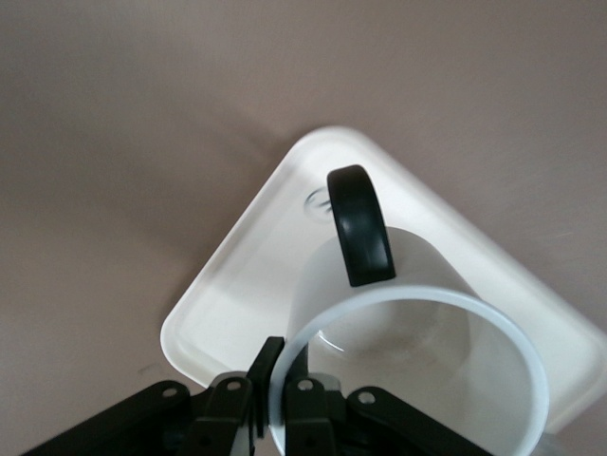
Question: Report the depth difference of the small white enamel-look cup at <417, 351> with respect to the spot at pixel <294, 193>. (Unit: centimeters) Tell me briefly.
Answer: Close to -4.7 centimetres.

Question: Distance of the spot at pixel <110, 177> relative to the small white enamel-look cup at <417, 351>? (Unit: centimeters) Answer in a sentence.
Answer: They're about 22.6 centimetres apart.

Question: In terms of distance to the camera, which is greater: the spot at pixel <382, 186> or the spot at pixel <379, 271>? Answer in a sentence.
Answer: The spot at pixel <382, 186> sits farther back.

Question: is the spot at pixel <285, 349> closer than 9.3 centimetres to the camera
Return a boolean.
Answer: False

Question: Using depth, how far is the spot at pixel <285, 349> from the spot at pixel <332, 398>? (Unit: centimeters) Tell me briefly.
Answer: Around 2.2 centimetres.

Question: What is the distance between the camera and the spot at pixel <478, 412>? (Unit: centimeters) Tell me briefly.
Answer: About 15.2 centimetres.

